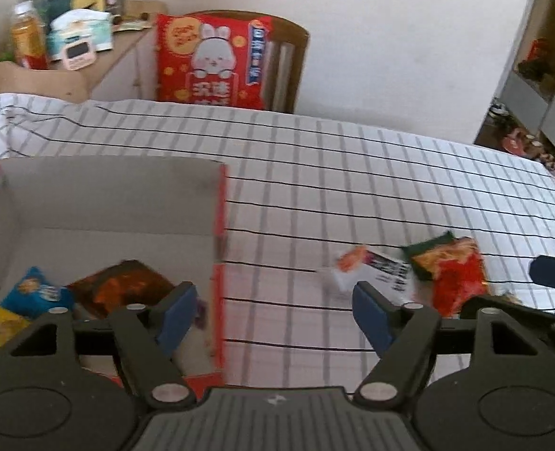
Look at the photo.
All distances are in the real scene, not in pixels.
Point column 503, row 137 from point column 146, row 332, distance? The distance is about 2828 mm.
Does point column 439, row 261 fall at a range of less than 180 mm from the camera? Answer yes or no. No.
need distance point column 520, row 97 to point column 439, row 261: That's roughly 2857 mm.
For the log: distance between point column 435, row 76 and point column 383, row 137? About 768 mm, straight-line.
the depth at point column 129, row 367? Its depth is about 68 mm.
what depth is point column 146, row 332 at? It's 85 mm away.
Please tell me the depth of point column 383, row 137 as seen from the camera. I'd say 593 mm.
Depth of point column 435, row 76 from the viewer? Roughly 1127 mm from the viewpoint.
